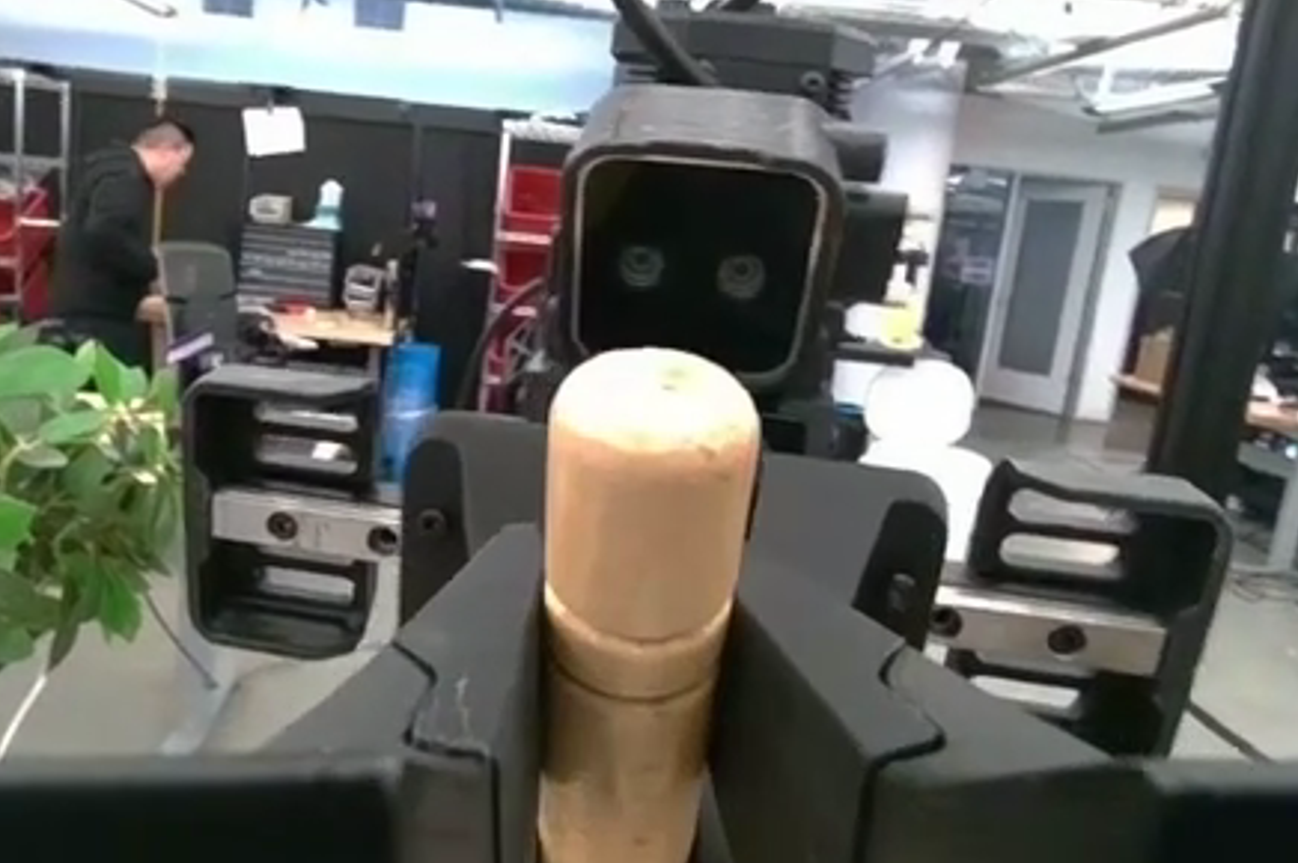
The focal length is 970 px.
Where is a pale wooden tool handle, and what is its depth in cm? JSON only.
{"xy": [653, 415], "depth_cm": 7.4}
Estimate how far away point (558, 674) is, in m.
0.08
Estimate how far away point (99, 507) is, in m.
0.47
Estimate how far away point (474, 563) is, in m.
0.09
